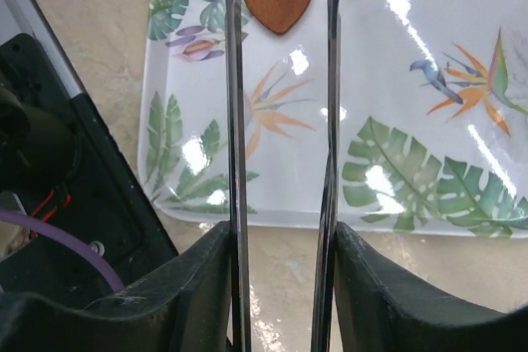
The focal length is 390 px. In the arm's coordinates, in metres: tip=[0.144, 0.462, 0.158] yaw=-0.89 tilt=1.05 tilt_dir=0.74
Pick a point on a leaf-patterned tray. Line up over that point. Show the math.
Leaf-patterned tray: at (463, 55)
Going straight down, the gripper lands at: (305, 240)
Gap right in the image ≈ 0.116 m
Gap up in the image ≈ 0.129 m
Image right, in the arm's axes = (cos(yaw), sin(yaw)) = (cos(-0.89), sin(-0.89)) = (0.629, -0.777)
Image up, in the arm's axes = (-sin(yaw), cos(yaw)) = (0.777, 0.629)
Move = gap right * image right + gap up * image up = 0.116 * (0.629, -0.777) + 0.129 * (0.777, 0.629) = (0.173, -0.009) m
New position = tip + move = (0.144, 0.462) + (0.173, -0.009) = (0.317, 0.453) m
Distance to move = sqrt(0.173^2 + (-0.009)^2) = 0.173 m
Already lined up (within 0.02 m)? 0.173 >= 0.02, so no
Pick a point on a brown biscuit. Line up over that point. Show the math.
Brown biscuit: at (277, 2)
Going straight down, the gripper lands at: (305, 240)
Gap right in the image ≈ -0.017 m
Gap up in the image ≈ 0.172 m
Image right, in the arm's axes = (cos(yaw), sin(yaw)) = (cos(-0.89), sin(-0.89)) = (0.629, -0.777)
Image up, in the arm's axes = (-sin(yaw), cos(yaw)) = (0.777, 0.629)
Move = gap right * image right + gap up * image up = -0.017 * (0.629, -0.777) + 0.172 * (0.777, 0.629) = (0.123, 0.121) m
New position = tip + move = (0.144, 0.462) + (0.123, 0.121) = (0.267, 0.583) m
Distance to move = sqrt(0.123^2 + 0.121^2) = 0.173 m
Already lined up (within 0.02 m)? 0.173 >= 0.02, so no
